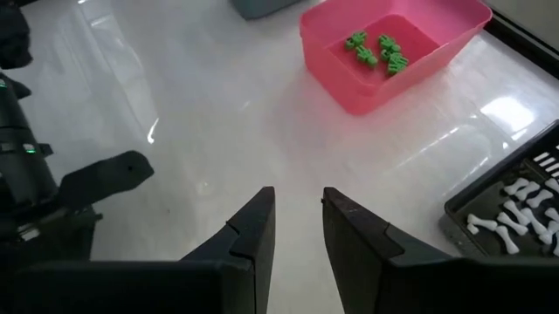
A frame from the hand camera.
If the gripper and the white bone at (509, 205) were listed in the camera's left-to-right order, would the white bone at (509, 205) come last?
yes
I want a half-size crop that includes the part of the pink bin at (431, 26). Which half do I discard, right or left?
left
Swinging the camera right or left would put the pink bin at (431, 26) closer to the centre of view. Which is it?
right
